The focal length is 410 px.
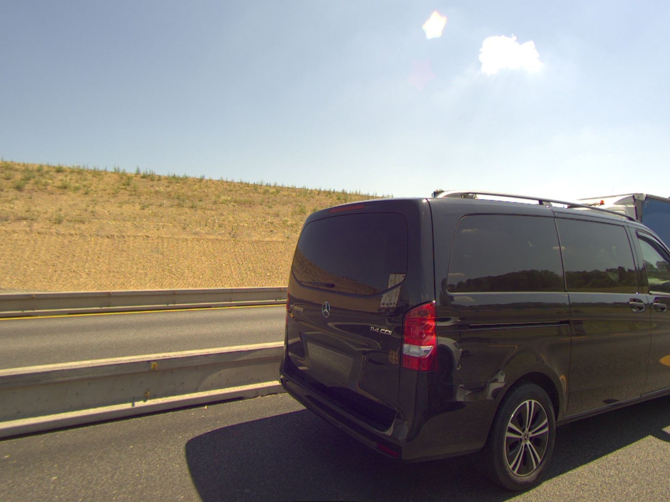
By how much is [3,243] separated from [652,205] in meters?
38.8

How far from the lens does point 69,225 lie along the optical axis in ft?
109

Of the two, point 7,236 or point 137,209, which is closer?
point 7,236

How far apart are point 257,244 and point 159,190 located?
49.9 m

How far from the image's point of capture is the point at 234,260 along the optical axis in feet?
5.83

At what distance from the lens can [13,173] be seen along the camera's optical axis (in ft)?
134

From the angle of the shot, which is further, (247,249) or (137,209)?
(137,209)

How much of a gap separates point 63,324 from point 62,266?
25285mm

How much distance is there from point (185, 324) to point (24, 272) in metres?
26.1

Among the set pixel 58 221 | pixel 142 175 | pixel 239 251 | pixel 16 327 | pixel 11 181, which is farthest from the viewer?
pixel 142 175

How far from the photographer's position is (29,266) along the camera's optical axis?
2777 cm

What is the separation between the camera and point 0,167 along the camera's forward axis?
4073cm

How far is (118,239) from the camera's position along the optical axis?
33.6 m

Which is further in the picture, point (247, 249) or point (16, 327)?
point (16, 327)

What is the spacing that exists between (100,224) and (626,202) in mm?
36249

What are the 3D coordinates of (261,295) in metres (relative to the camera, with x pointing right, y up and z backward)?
(-0.32, -0.18, -1.78)

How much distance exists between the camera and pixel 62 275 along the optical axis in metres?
28.0

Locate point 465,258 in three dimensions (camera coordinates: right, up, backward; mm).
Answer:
(806, -48, -2583)

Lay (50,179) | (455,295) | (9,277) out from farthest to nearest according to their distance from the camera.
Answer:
(50,179) → (9,277) → (455,295)

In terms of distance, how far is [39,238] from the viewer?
1210 inches

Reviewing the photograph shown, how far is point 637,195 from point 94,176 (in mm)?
48769

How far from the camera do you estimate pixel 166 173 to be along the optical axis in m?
51.6

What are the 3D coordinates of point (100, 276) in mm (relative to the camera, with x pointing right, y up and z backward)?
(-16808, -1733, -29048)
